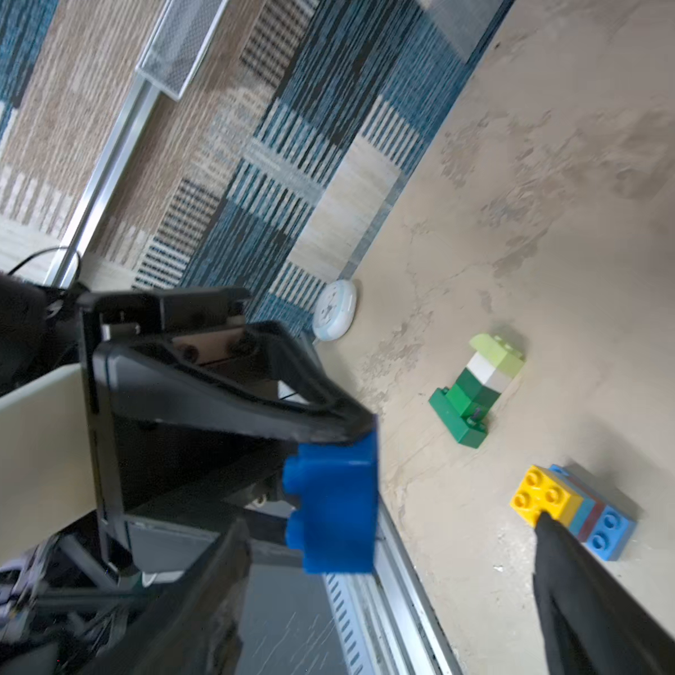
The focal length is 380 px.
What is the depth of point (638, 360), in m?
0.306
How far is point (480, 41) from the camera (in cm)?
68.7
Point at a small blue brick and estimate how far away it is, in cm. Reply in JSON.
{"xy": [613, 528], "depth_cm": 26.0}
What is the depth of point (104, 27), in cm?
49.0
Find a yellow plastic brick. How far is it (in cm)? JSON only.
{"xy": [542, 493], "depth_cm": 24.8}
